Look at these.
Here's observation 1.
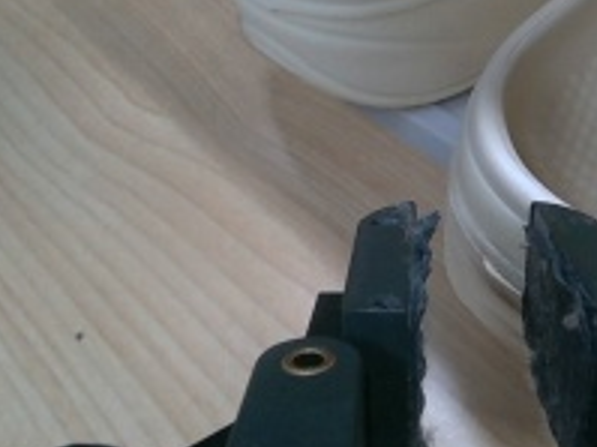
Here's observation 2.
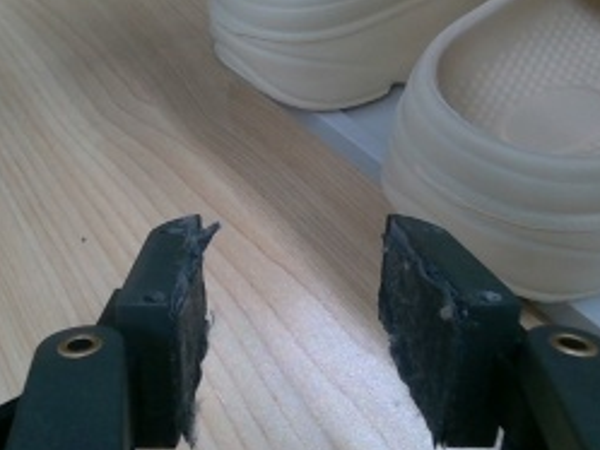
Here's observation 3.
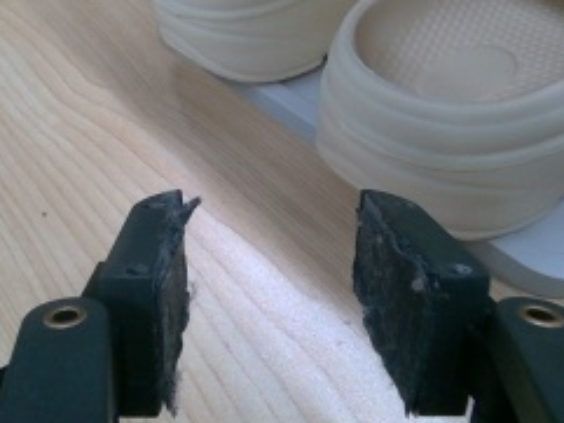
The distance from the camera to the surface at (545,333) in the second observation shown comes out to 7 centimeters.
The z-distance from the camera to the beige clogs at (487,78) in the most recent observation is 18 centimeters.
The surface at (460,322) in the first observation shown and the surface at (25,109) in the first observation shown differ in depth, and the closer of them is the surface at (460,322) in the first observation shown.
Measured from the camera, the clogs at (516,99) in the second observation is 17 centimeters away.
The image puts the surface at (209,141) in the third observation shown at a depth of 23 centimeters.
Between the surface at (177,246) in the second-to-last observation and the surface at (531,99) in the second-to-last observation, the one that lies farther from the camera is the surface at (531,99) in the second-to-last observation.
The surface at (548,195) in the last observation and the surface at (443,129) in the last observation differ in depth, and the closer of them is the surface at (443,129) in the last observation.
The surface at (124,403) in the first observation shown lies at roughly 17 centimeters from the camera.
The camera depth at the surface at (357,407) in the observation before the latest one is 16 centimeters.
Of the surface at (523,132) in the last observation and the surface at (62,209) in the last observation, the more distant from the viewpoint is the surface at (62,209) in the last observation.
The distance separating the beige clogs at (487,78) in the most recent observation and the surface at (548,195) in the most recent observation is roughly 4 centimeters.
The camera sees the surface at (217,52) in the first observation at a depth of 24 centimeters.
